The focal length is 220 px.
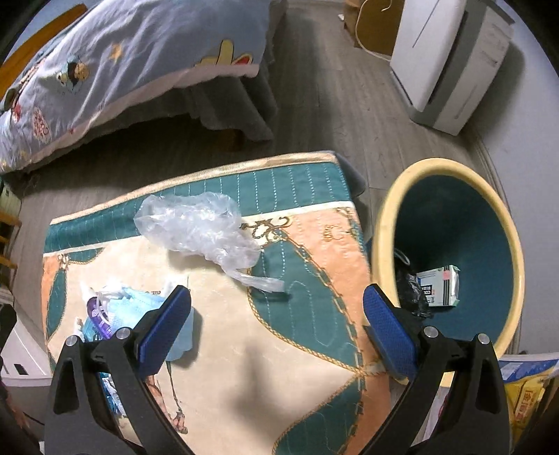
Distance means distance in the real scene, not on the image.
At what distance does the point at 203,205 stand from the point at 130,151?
649 mm

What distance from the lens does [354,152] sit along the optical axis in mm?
525

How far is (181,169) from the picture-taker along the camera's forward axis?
0.53 meters

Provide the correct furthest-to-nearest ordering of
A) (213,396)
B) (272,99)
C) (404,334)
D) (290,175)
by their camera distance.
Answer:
(272,99)
(290,175)
(213,396)
(404,334)

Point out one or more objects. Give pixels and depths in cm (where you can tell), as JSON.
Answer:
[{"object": "yellow-rimmed bin", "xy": [447, 175], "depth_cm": 19.9}, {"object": "crumpled clear plastic bag", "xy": [199, 228]}, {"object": "printed bag", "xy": [528, 392]}, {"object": "black wrapper", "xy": [412, 291], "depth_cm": 29.9}, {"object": "small box", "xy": [440, 285], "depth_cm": 29.3}]

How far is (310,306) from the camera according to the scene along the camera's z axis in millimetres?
180

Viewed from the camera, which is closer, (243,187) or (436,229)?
(243,187)

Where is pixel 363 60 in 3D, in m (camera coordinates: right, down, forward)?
(0.425, -0.828, 0.744)

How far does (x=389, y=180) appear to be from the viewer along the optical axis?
492 mm

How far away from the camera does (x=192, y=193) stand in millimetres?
225

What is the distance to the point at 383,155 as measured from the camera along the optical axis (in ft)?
1.71

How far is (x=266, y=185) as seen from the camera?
0.729 ft

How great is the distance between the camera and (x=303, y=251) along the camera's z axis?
19.7 centimetres

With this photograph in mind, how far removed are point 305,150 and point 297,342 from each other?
474mm

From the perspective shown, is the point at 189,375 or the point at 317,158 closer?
the point at 189,375

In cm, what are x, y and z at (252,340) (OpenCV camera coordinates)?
(-2.2, 10.0, 17.4)

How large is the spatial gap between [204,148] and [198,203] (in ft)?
1.46

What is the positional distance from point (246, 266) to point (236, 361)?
0.09m
